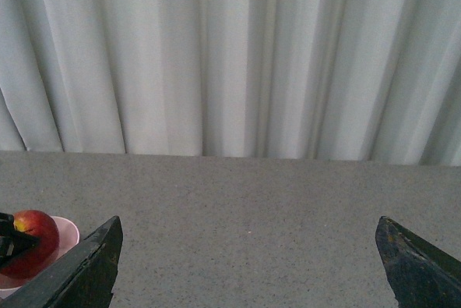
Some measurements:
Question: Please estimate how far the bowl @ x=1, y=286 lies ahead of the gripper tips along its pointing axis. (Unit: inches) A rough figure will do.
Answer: 7 in along the approach axis.

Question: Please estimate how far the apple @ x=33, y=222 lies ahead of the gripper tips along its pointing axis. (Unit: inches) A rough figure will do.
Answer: 8 in along the approach axis.

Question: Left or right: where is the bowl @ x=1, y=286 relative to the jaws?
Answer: Left.

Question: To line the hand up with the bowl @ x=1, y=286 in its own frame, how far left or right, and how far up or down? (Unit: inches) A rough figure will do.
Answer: To center the bowl @ x=1, y=286 on the tool axis, the gripper moves 11 in to the left and 10 in down.

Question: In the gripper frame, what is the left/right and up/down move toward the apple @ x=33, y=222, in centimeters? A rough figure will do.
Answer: It's 24 cm to the left and 19 cm down.

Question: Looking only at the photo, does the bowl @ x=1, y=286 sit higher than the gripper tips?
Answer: No.

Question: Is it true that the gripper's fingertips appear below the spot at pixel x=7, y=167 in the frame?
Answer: Yes.

